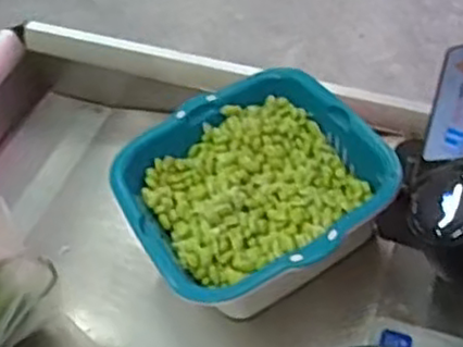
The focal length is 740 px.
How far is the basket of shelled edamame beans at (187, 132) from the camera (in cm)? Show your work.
Opposite edges: (150, 259), (361, 117)
Real size ~ 23.6 cm
Size in the image = sqrt((361 - 150)**2 + (259 - 117)**2) = 254 px
Distance from the camera = focal length * real size / size in the image = 740 * 23.6 / 254 = 68.8 cm
